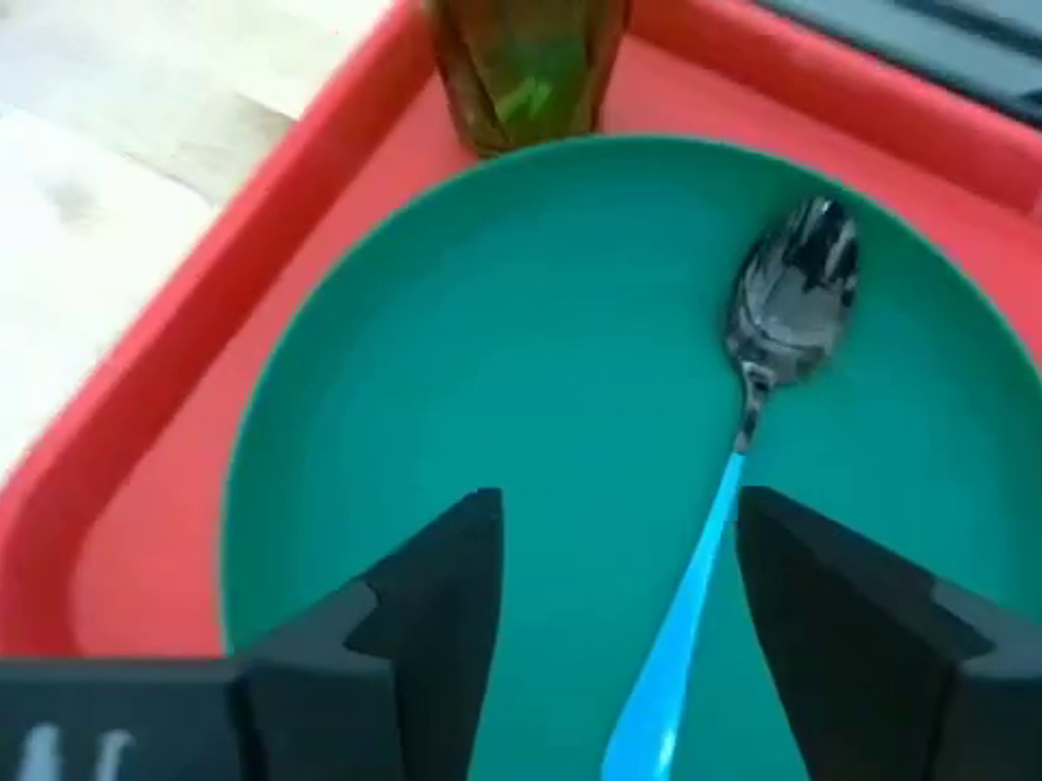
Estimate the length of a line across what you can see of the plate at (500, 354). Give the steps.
Real span ≈ 24.8 cm
Edges: (223, 557), (1014, 338)
Apparent span = √((1014 - 223)² + (557 - 338)²) = 821 px
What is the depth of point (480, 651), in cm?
8.6
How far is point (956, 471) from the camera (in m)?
0.227
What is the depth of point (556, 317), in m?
0.256
